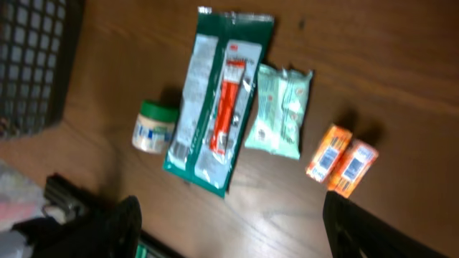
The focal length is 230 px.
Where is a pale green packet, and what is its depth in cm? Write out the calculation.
Pixel: (273, 138)
Endpoints: (271, 153), (284, 69)
Apparent size = √((284 − 271)² + (153 − 69)²) = 85 px
True size ≈ 12.8 cm
Depth = focal length × true size / apparent size = 230 × 12.8 / 85 = 34.6 cm
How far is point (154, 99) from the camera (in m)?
0.47
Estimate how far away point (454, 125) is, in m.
0.29
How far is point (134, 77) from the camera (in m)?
0.48
